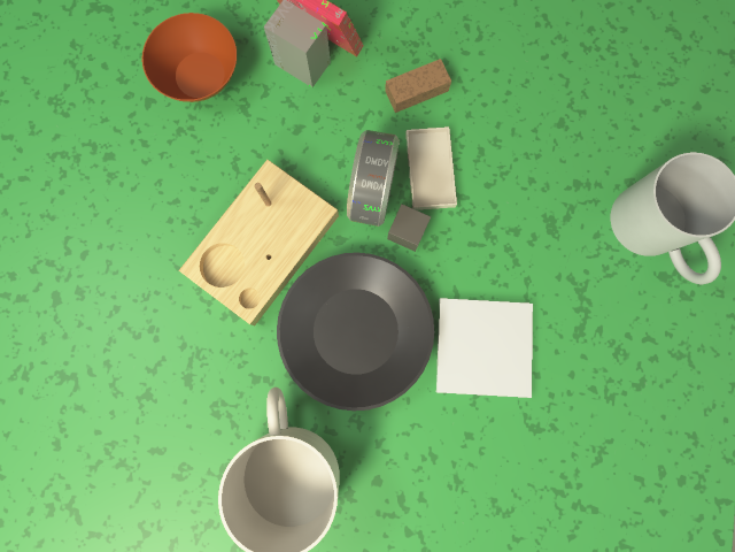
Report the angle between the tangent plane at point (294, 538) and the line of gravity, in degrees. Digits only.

1

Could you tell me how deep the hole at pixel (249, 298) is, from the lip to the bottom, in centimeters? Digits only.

1.0

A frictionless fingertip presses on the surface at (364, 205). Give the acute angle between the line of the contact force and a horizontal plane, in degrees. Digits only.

37

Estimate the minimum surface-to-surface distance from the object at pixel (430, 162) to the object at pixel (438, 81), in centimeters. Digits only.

2.5

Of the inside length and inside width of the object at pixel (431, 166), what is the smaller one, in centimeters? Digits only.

4.0

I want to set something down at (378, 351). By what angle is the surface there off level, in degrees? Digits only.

0

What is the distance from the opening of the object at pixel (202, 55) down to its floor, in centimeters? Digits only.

3.6

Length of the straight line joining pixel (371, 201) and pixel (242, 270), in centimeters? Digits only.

14.6

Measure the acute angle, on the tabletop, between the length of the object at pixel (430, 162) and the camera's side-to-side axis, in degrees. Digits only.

86

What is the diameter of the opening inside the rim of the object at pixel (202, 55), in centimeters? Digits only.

8.9

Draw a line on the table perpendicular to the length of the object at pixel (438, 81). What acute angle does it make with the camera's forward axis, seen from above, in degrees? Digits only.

23

